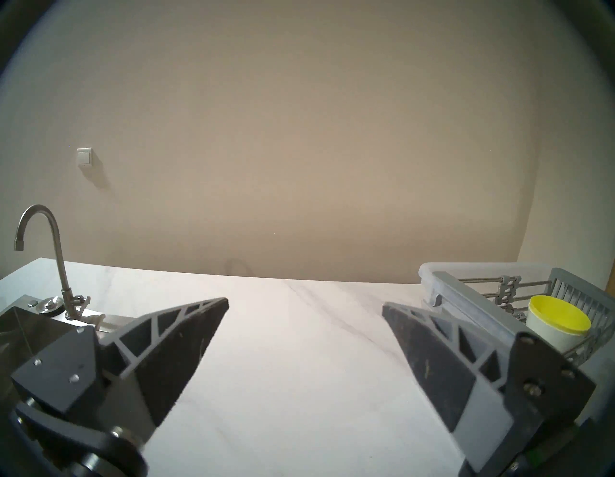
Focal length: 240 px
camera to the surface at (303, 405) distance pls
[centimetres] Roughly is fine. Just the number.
37
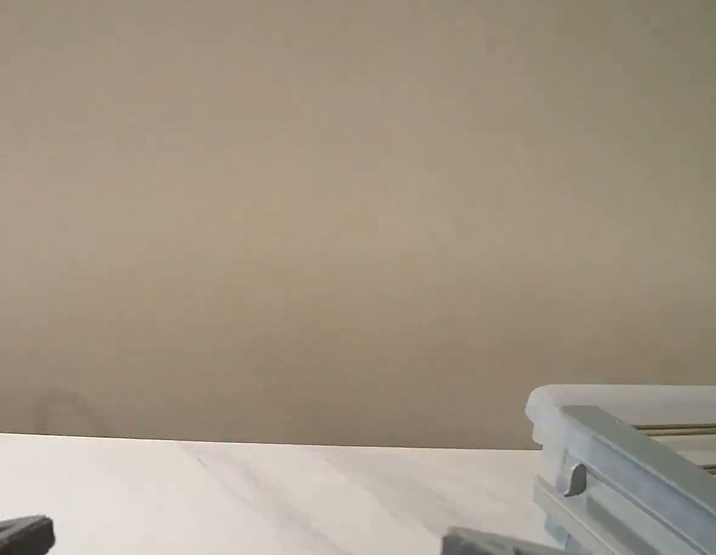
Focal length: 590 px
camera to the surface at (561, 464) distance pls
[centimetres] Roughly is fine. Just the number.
35
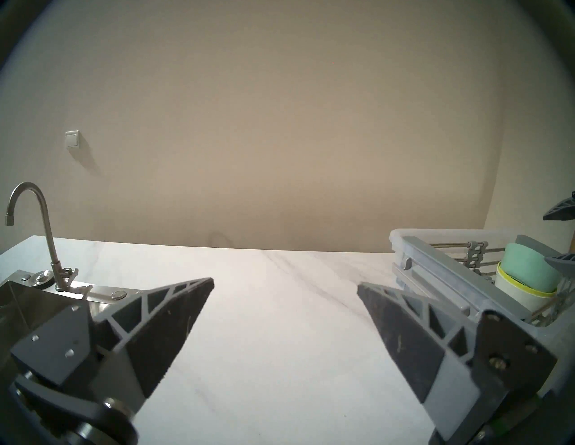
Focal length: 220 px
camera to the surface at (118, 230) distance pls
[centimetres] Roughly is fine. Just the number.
98
